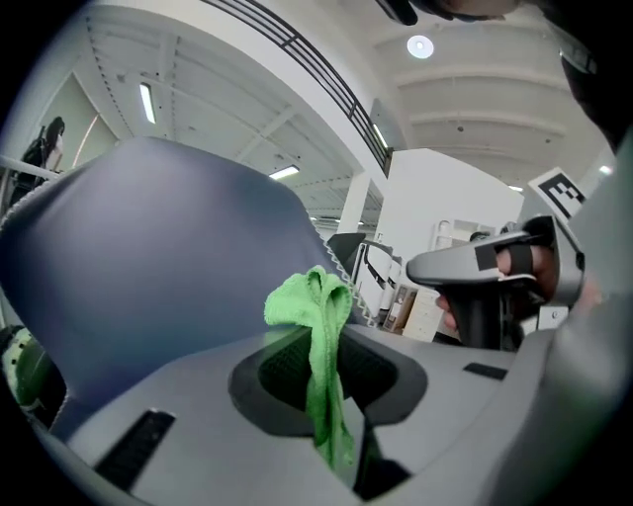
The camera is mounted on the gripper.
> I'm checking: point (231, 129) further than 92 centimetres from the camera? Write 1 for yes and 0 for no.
1
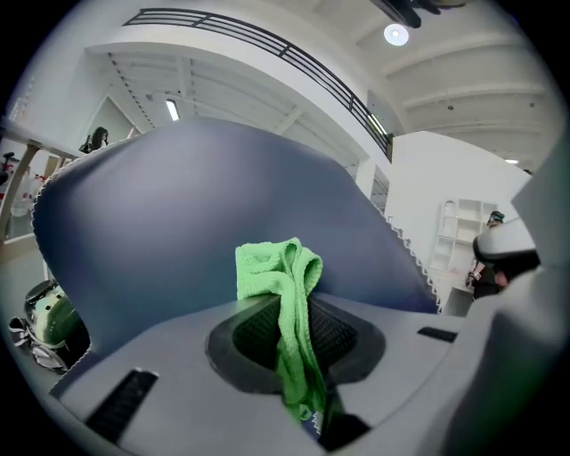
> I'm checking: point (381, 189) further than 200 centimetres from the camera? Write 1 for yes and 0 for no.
1
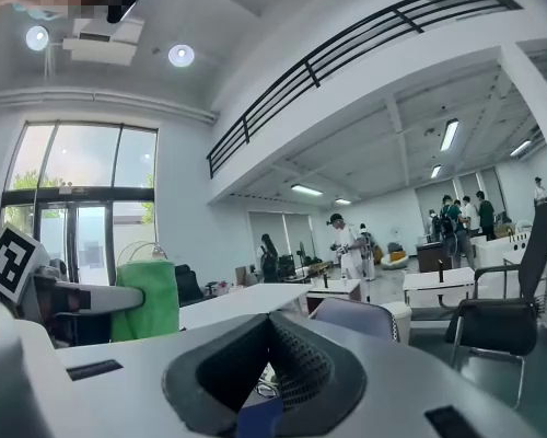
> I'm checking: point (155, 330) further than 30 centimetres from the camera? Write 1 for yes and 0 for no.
0
